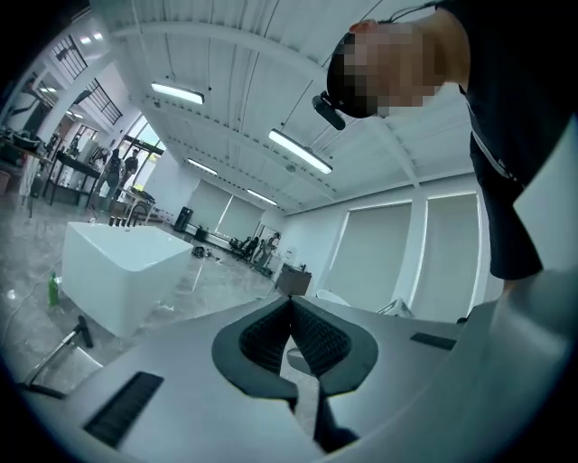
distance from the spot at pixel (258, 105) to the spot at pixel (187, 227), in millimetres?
The spot at pixel (258, 105) and the spot at pixel (187, 227) are 4581 millimetres apart.

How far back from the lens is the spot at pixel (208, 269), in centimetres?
Measured from the camera, the spot at pixel (208, 269) is 272.5 centimetres away.

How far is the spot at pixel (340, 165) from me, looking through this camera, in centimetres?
The camera is separated from the spot at pixel (340, 165) by 240.9 centimetres.

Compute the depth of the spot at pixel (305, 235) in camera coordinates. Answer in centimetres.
Relative to the camera, the spot at pixel (305, 235) sits at a depth of 430.5 centimetres.

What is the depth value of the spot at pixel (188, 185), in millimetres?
The spot at pixel (188, 185) is at a depth of 4353 millimetres.

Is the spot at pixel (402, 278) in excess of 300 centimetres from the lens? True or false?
False

